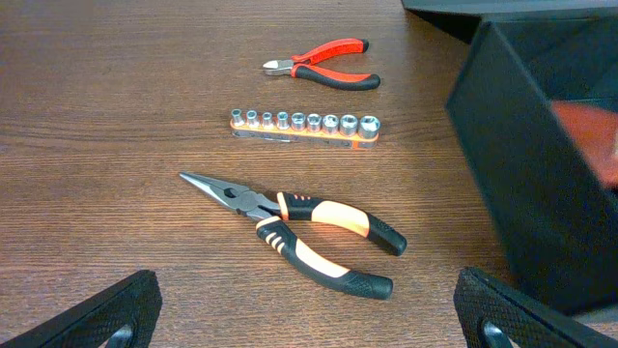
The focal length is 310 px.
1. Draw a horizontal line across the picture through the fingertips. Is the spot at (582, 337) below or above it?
below
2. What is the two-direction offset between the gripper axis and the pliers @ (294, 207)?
left by 0.9 cm and down by 4.0 cm
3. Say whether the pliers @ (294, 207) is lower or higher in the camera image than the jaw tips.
higher
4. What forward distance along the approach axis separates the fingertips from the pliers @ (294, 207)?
around 10.9 cm
